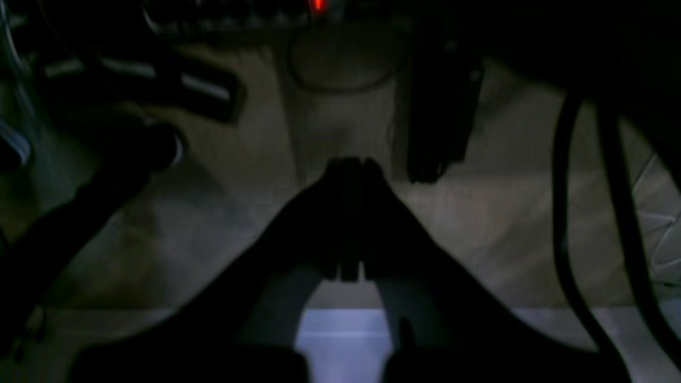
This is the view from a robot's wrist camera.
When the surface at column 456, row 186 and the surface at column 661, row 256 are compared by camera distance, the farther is the surface at column 661, row 256.
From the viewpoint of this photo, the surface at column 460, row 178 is 651 mm away.
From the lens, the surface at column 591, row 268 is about 822 mm away.
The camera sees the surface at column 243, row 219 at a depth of 743 mm.
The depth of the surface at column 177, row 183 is 681 mm.
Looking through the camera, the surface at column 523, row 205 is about 689 mm away.
